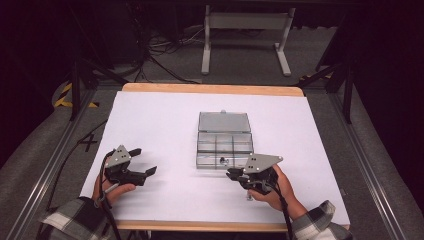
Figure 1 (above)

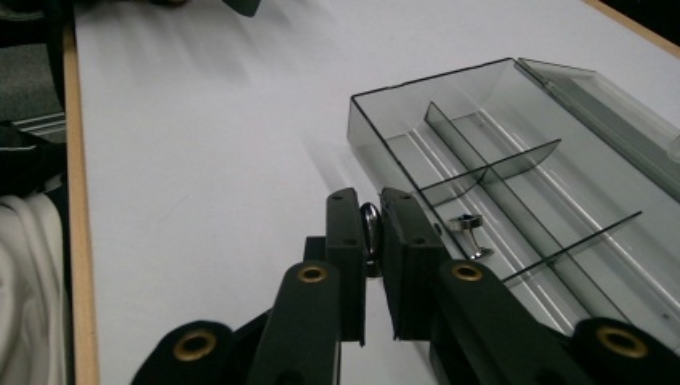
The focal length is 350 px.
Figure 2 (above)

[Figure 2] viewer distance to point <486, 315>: 2 inches
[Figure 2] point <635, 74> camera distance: 12 inches
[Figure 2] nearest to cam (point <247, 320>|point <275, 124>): point <247, 320>
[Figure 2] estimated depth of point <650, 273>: 8 inches
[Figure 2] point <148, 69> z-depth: 10 inches
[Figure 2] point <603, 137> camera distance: 8 inches
